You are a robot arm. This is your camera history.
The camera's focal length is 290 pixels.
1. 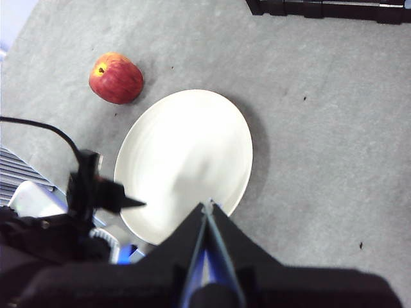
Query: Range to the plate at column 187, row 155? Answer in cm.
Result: Roughly 38.7 cm.
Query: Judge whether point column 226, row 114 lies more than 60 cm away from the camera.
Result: No.
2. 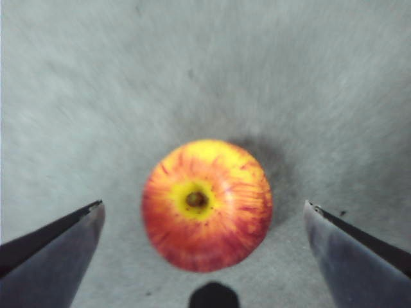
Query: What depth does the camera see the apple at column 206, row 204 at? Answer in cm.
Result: Roughly 14.0 cm.
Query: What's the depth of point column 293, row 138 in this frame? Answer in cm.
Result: Roughly 19.9 cm.
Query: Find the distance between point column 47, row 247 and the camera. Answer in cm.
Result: Roughly 8.7 cm.
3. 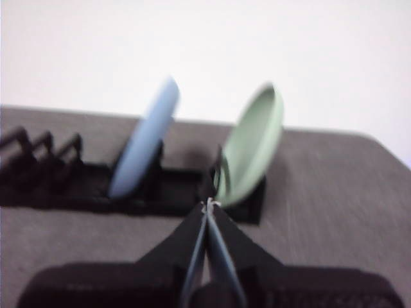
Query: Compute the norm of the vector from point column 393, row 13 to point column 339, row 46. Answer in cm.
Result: Roughly 13.3 cm.
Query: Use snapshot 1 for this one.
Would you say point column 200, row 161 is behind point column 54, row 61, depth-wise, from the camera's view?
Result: No.
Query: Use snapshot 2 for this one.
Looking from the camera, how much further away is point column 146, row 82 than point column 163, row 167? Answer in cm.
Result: Roughly 7.4 cm.
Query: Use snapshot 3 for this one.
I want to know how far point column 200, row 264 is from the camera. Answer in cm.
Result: Roughly 10.2 cm.
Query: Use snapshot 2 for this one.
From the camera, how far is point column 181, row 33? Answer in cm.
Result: Roughly 22.6 cm.
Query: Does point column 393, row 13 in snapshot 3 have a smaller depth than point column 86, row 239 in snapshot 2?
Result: No.
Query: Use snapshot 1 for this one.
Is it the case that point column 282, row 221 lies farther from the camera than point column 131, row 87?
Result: No.
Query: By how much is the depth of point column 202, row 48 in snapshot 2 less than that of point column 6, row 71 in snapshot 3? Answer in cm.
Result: 52.3 cm.
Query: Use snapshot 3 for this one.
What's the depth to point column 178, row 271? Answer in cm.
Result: Roughly 6.3 cm.
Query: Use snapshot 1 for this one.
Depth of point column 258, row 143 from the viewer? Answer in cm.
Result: Roughly 34.5 cm.
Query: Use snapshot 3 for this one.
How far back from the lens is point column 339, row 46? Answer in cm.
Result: Roughly 70.0 cm.
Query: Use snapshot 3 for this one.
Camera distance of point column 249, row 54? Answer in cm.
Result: Roughly 71.3 cm.
